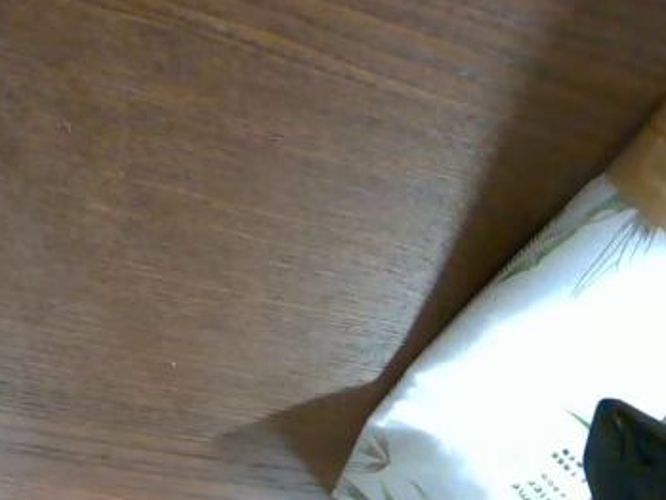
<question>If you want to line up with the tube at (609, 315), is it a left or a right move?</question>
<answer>Right</answer>
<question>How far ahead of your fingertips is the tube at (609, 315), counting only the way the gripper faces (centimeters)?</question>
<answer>5.8 cm</answer>
